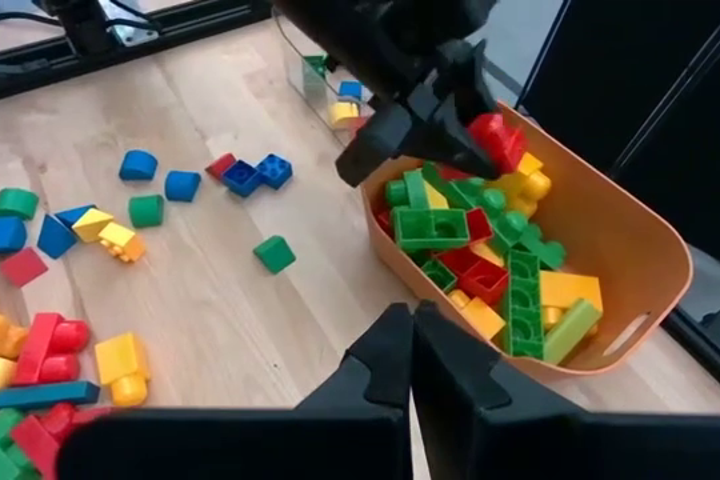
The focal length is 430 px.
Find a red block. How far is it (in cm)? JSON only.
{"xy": [24, 267], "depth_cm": 43.8}
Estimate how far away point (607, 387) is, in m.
0.409
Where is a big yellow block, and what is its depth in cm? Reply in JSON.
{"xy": [122, 359], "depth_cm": 37.3}
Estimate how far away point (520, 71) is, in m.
2.011
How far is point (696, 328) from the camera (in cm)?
42.6
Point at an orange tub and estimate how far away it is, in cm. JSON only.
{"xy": [626, 247], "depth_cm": 40.0}
